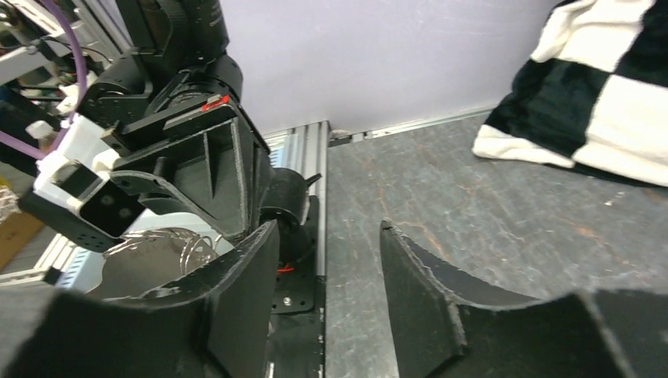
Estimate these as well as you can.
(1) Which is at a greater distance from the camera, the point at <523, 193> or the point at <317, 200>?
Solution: The point at <317, 200>.
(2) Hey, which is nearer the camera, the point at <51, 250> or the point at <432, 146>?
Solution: The point at <432, 146>.
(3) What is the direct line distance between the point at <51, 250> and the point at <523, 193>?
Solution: 33.9 inches.
